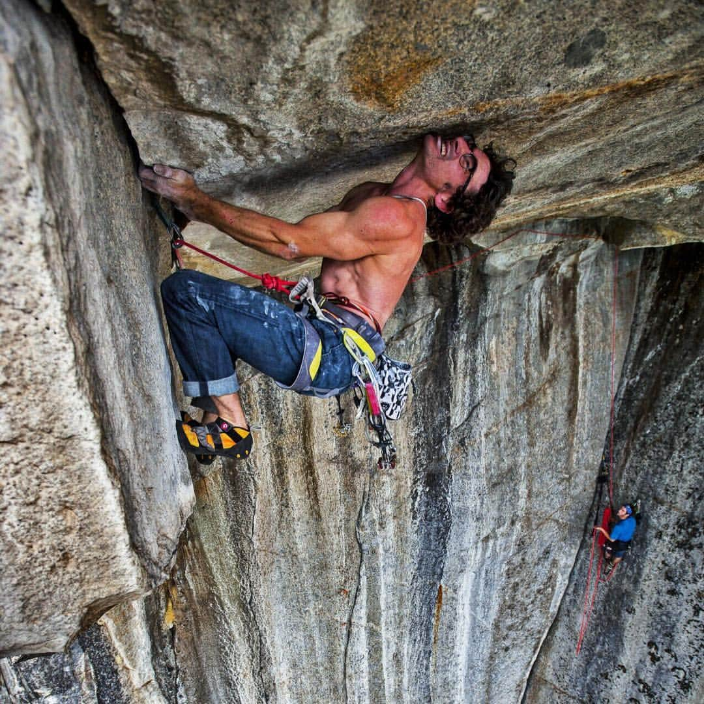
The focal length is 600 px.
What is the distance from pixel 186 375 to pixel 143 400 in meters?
0.32

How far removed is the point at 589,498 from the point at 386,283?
3.50m

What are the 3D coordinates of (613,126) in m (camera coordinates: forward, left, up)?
(2.69, -1.18, 1.01)

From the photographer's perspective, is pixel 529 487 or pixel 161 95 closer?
pixel 161 95

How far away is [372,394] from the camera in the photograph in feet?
10.1

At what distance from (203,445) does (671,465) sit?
3750 millimetres

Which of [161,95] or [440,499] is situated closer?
[161,95]

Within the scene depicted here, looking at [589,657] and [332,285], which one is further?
[589,657]

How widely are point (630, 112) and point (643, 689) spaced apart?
4.78 meters

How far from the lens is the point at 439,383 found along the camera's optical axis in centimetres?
441

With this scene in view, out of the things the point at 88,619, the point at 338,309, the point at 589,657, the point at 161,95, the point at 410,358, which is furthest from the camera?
the point at 589,657

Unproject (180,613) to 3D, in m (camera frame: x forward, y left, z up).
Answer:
(3.99, 1.14, -1.75)

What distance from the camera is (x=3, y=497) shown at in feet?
6.35

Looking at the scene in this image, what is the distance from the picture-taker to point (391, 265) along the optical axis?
279cm

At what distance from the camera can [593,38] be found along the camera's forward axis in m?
2.04

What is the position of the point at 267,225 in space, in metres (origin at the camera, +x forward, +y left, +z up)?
(2.42, 0.34, 0.51)

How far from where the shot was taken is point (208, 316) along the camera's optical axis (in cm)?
254

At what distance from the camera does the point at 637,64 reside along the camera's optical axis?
7.17 feet

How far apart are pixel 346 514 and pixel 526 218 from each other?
243 cm

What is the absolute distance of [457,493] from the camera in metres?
4.70

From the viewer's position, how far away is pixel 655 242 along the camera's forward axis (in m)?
4.24

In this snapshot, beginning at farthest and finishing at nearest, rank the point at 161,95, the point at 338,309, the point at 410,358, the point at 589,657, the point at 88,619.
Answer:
the point at 589,657, the point at 410,358, the point at 338,309, the point at 88,619, the point at 161,95

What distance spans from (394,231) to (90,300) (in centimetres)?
130
